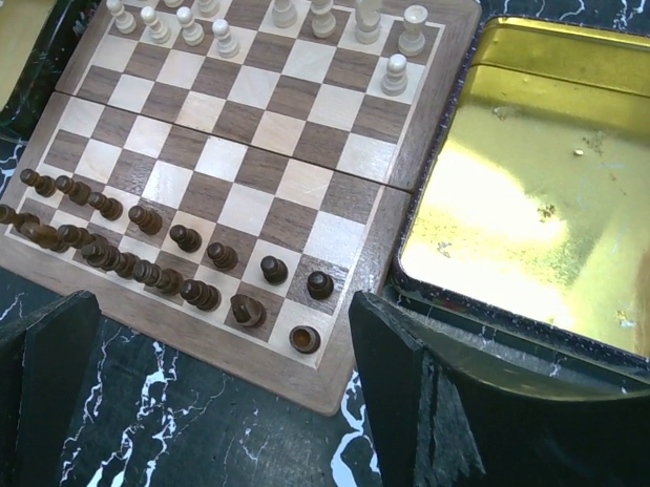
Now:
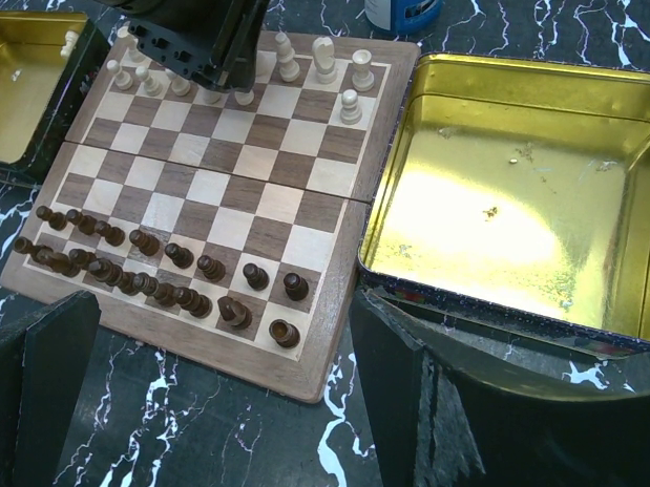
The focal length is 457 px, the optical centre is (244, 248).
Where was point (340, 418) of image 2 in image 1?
[358, 431]
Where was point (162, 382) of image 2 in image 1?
[160, 376]
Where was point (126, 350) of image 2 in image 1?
[120, 337]
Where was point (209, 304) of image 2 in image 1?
[218, 297]
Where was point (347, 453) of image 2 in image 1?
[363, 470]
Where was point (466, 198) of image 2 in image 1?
[520, 193]
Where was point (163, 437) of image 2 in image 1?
[159, 436]
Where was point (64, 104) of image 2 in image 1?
[55, 46]
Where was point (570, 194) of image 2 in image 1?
[642, 197]
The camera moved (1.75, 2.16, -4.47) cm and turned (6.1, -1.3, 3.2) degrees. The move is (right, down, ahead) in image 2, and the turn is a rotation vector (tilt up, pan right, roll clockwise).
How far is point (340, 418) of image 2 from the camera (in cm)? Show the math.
Same point in image 1: (358, 431)
Lens distortion: small
Corrected for the turn = (358, 431) rotated by (-6.1, 1.3, -3.2) degrees = (387, 484)
Parallax in y = 484 − 418 = 66 px
Pixels from centre = 484 − 248 = 236 px
Depth = (focal length × move down − pixels from centre × move ahead) ÷ parallax = (457 × 2.16 − 236 × (-4.47)) ÷ 66 = (987.12 − (-1054.92)) ÷ 66 = 2042.04 ÷ 66 = 30.9 cm
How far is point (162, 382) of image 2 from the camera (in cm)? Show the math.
Same point in image 1: (160, 376)
Lens distortion: small
Corrected for the turn = (160, 376) rotated by (-6.1, 1.3, -3.2) degrees = (177, 434)
Parallax in y = 434 − 382 = 52 px
Pixels from centre = 434 − 248 = 186 px
Depth = (focal length × move down − pixels from centre × move ahead) ÷ parallax = (457 × 2.16 − 186 × (-4.47)) ÷ 52 = (987.12 − (-831.42)) ÷ 52 = 1818.54 ÷ 52 = 35.0 cm
